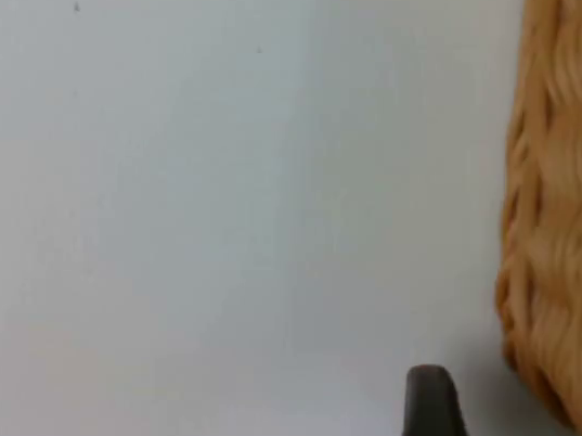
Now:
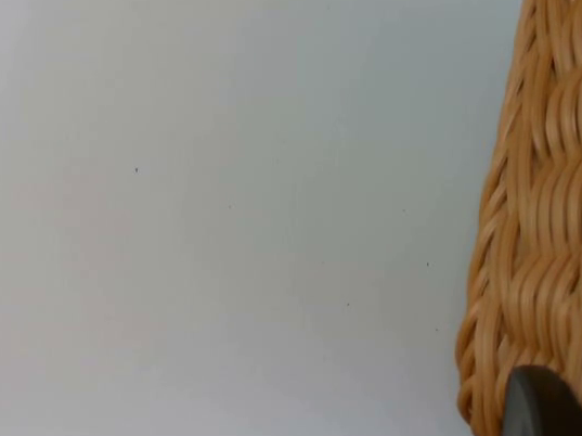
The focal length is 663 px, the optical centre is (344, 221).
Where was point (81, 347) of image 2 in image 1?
[51, 322]
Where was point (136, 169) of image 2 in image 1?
[77, 8]
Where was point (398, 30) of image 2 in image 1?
out of view
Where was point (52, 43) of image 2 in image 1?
out of view
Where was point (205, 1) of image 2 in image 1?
out of view
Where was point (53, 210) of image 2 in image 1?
out of view
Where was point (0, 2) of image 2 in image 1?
out of view
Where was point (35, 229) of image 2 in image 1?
out of view
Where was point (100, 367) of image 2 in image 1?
[90, 347]
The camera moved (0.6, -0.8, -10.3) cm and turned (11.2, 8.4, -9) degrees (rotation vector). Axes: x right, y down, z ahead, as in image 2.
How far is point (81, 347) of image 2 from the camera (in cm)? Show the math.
Match in image 1: (51, 322)
Lens distortion: small
Without the rotation = (51, 322) rotated by (-11.2, -8.4, 9) degrees = (-117, 412)
Shift in x = -117 − 81 = -198 px
Pixels from centre = -117 − 344 = -461 px
Depth = (focal length × move right − pixels from centre × move ahead) / shift = (663 × 0.6 − (-461) × (-10.3)) / (-198) = (397.8 − 4748.3) / (-198) = -4350.5 / (-198) = 22.0 cm
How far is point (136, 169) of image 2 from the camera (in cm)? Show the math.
Match in image 1: (77, 8)
Lens distortion: small
Without the rotation = (77, 8) rotated by (-11.2, -8.4, 9) degrees = (2, 88)
Shift in x = 2 − 136 = -134 px
Pixels from centre = 2 − 344 = -342 px
Depth = (focal length × move right − pixels from centre × move ahead) / shift = (663 × 0.6 − (-342) × (-10.3)) / (-134) = (397.8 − 3522.6) / (-134) = -3124.8 / (-134) = 23.3 cm
